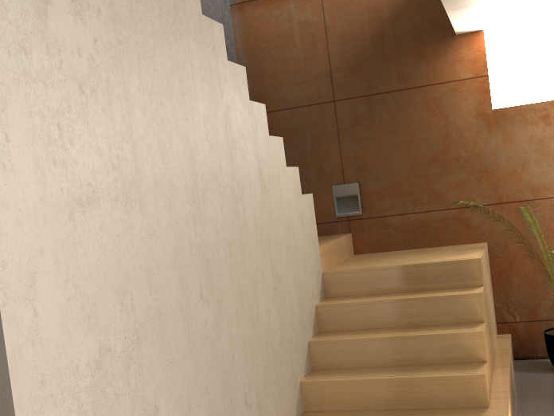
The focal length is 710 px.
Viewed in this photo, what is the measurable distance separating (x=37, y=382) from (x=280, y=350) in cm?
202

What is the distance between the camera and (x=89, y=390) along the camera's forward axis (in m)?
2.18

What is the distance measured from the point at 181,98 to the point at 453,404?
2.20 meters

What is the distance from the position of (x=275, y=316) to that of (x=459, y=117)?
2.49m

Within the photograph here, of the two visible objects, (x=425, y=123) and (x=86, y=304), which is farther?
(x=425, y=123)

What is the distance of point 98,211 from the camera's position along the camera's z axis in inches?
92.4

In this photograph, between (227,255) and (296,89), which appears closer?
(227,255)

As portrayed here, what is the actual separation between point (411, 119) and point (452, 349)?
212 cm

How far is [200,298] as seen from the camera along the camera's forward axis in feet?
9.80

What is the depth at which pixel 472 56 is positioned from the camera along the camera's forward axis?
211 inches

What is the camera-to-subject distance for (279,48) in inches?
230

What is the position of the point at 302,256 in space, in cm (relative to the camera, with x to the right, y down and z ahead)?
(16, 30, 441)

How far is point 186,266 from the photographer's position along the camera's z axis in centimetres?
290

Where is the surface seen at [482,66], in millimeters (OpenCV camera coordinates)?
(1557, -1068, 5349)

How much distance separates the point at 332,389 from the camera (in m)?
4.04

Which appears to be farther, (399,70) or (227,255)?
(399,70)

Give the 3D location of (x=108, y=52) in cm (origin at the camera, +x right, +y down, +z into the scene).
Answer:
(-60, -55, 253)

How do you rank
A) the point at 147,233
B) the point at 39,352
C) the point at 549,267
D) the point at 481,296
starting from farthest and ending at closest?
the point at 549,267
the point at 481,296
the point at 147,233
the point at 39,352

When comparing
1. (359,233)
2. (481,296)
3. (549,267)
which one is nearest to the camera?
(481,296)

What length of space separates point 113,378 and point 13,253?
60 centimetres

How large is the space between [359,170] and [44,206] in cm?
386

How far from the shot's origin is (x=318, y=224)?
5.82m

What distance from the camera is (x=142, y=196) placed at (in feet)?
8.63
